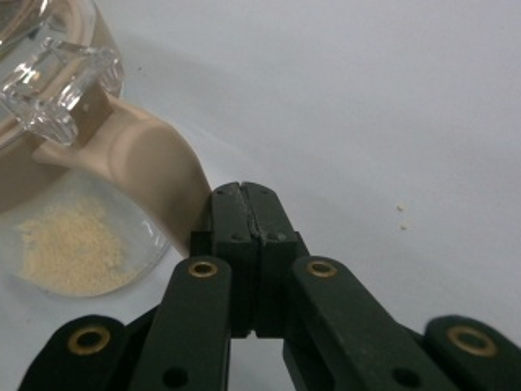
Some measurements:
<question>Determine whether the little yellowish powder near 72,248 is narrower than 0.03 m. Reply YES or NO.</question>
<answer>NO</answer>
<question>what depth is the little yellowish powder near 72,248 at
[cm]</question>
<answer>16.4 cm</answer>
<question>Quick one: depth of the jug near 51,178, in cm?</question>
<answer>8.4 cm</answer>
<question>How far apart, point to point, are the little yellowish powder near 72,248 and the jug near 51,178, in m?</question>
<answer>0.088 m</answer>
